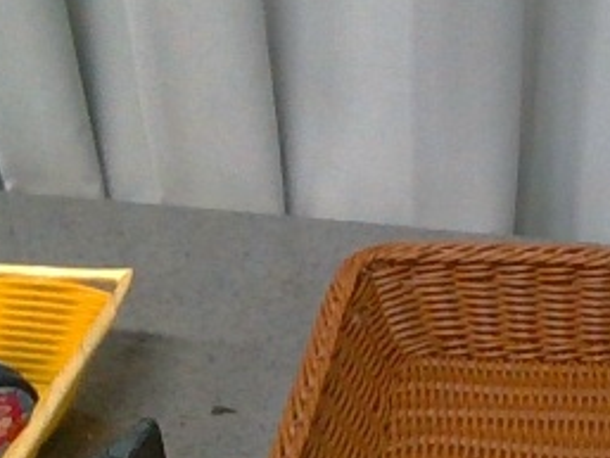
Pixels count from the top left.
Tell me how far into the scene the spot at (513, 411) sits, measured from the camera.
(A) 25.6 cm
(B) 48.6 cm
(B)

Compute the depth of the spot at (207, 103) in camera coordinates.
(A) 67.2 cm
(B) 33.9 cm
(A)

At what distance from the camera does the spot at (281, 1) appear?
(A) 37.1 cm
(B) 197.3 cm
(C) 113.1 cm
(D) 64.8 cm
(D)

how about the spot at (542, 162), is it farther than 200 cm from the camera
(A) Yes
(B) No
(B)

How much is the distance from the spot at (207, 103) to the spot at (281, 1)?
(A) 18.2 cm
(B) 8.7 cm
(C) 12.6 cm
(B)

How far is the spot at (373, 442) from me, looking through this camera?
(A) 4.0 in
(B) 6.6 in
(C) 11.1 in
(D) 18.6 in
(D)

